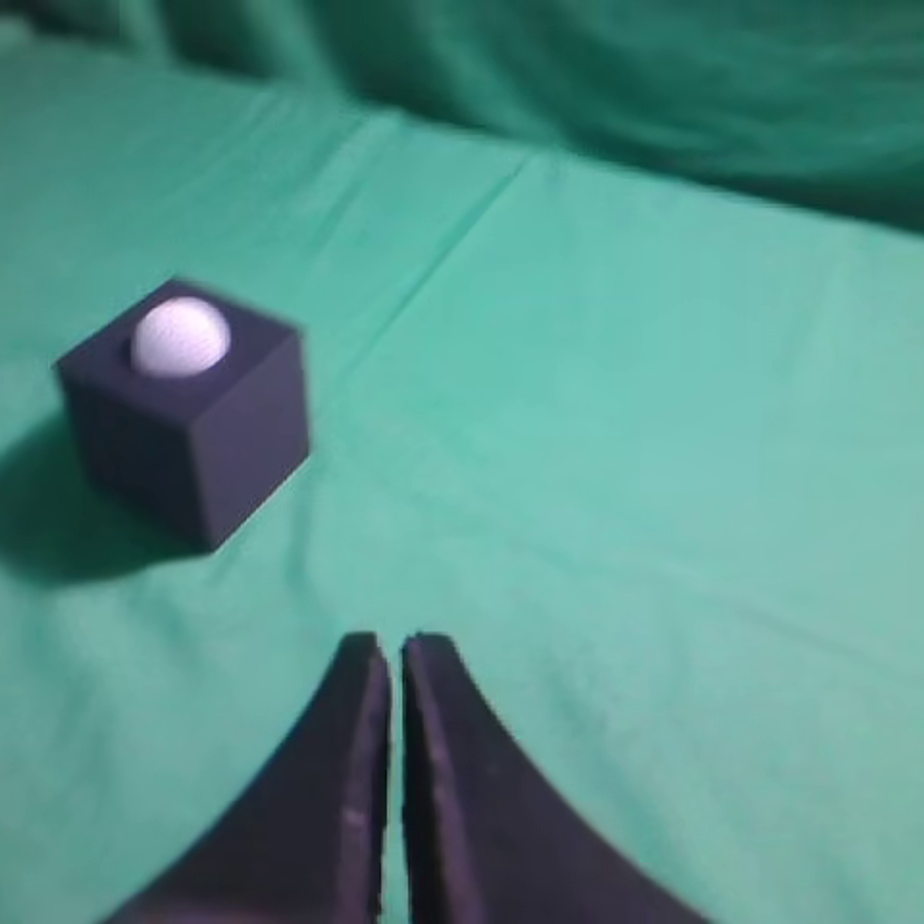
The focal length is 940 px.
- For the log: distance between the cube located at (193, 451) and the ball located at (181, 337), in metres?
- Roughly 0.051 m.
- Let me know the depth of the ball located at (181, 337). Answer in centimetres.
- Looks like 41.2 cm.
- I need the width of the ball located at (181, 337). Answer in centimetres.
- Approximately 4.2 cm.
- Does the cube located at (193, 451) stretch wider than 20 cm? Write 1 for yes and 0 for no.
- 0
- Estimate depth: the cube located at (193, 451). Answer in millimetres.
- 401 mm from the camera.
